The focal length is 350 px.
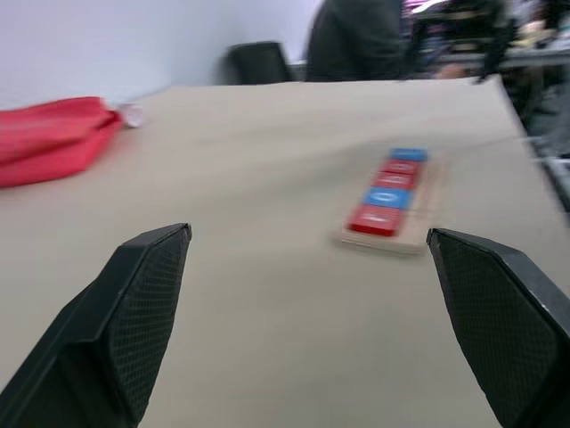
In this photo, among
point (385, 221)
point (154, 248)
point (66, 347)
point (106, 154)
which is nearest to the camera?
point (66, 347)

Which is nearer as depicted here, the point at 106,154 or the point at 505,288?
the point at 505,288

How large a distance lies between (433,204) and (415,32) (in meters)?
0.186

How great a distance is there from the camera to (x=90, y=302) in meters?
0.061

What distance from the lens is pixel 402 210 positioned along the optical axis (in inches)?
9.57

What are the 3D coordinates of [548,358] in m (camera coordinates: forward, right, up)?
(0.058, 0.044, -0.024)

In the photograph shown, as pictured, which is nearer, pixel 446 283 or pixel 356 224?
pixel 446 283

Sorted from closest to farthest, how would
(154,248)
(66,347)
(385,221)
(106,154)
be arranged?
(66,347) < (154,248) < (385,221) < (106,154)

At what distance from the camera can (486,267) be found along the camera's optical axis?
0.074m

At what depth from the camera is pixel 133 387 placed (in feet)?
0.212

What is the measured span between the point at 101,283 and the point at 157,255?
0.54 inches

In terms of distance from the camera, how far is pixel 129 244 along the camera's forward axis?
7.6 centimetres

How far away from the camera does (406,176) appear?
0.952 ft

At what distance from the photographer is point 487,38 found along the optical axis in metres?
0.312

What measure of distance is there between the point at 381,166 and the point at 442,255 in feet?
0.849

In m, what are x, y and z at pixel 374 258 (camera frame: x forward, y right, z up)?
(0.232, 0.060, -0.028)

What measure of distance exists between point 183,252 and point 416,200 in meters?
0.207

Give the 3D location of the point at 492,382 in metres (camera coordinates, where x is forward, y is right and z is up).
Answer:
(0.071, 0.043, -0.034)

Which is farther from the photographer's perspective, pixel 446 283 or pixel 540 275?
pixel 446 283

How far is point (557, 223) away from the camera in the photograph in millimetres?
227

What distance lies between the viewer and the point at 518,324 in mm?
64

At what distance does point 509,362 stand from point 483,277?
0.017 m
